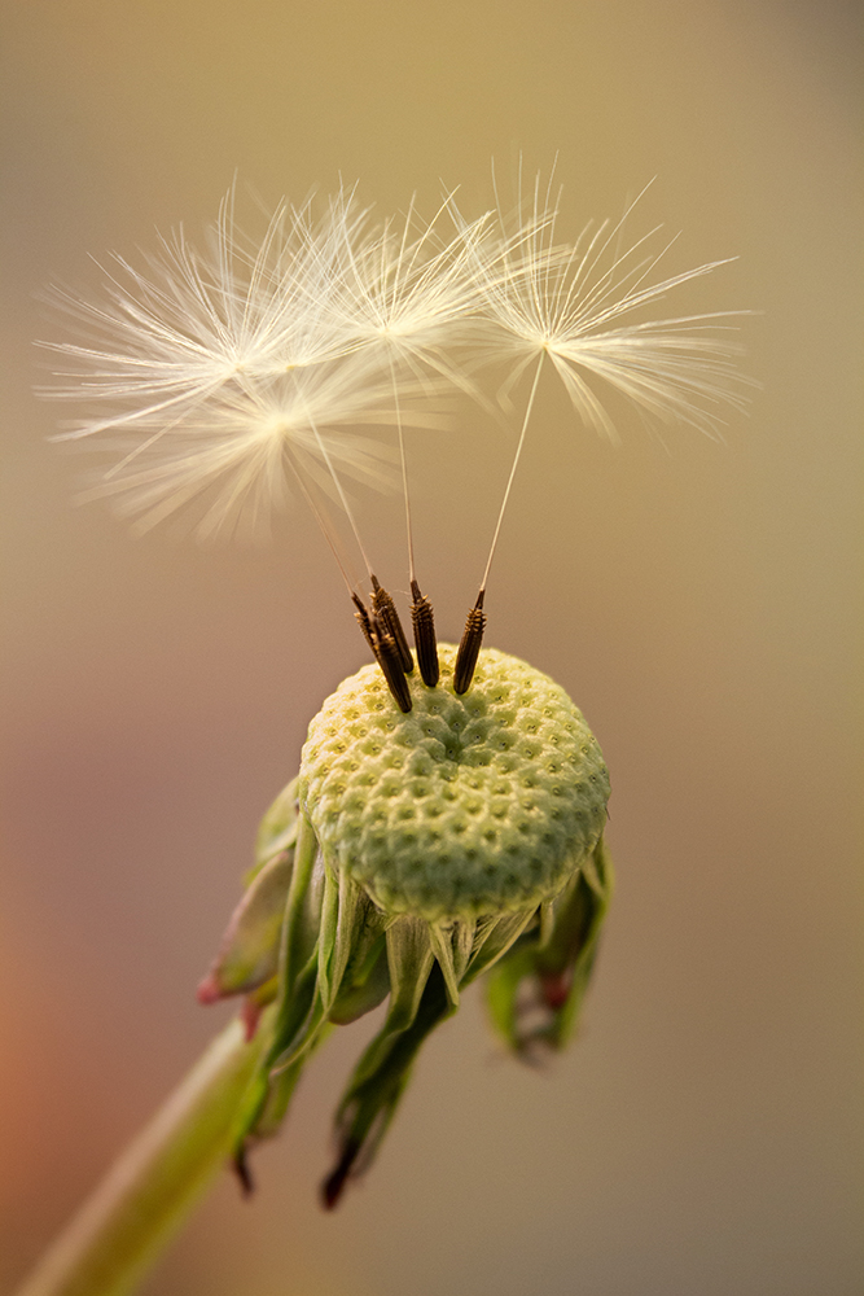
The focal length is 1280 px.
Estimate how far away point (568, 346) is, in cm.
5.3
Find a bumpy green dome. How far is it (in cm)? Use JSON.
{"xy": [454, 789], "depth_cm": 4.2}
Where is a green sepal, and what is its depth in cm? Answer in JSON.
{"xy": [381, 1086], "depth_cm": 4.8}
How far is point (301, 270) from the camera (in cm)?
5.3
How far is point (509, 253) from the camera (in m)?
0.054
